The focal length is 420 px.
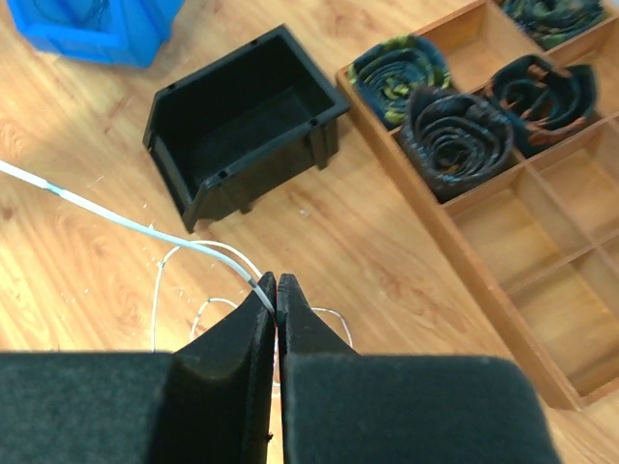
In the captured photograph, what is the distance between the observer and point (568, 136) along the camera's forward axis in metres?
0.35

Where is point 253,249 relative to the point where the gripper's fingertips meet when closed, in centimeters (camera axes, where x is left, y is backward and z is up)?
(4.4, -25.6, 0.1)

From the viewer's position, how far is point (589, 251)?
33.4 centimetres

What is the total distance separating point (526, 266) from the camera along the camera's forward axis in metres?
0.37

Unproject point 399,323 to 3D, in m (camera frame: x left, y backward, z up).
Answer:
(-0.079, -0.367, -0.080)

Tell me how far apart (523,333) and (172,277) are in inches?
12.13

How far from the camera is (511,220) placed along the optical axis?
0.39m

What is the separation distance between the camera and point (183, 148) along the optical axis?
0.45m

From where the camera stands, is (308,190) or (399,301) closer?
(399,301)

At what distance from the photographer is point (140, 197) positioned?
1.437 ft

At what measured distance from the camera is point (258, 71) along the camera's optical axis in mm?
419

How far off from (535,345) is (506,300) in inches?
1.46

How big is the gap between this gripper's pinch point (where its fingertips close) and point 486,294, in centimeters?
24.4

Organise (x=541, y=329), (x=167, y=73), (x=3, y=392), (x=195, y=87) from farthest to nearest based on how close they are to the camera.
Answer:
(x=167, y=73), (x=195, y=87), (x=541, y=329), (x=3, y=392)

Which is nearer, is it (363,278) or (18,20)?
(363,278)

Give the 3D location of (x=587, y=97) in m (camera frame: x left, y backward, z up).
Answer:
(-0.225, -0.341, 0.110)

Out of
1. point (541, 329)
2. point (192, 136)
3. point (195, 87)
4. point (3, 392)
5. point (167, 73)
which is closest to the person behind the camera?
point (3, 392)

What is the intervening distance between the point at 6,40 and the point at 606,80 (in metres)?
0.73

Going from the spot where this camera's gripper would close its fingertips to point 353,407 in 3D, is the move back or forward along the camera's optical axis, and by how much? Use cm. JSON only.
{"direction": "back", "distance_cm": 11.7}

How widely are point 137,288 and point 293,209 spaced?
17.2 centimetres

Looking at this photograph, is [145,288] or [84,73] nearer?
[145,288]

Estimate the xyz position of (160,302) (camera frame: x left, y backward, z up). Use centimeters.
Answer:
(14.4, -39.6, -6.7)

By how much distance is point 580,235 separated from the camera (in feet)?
1.11

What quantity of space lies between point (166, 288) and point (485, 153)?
1.048 feet

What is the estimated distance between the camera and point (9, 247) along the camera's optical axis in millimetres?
433

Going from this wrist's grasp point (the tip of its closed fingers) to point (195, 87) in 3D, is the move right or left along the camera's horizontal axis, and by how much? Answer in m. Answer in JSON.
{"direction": "left", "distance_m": 0.098}

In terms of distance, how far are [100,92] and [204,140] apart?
163 mm
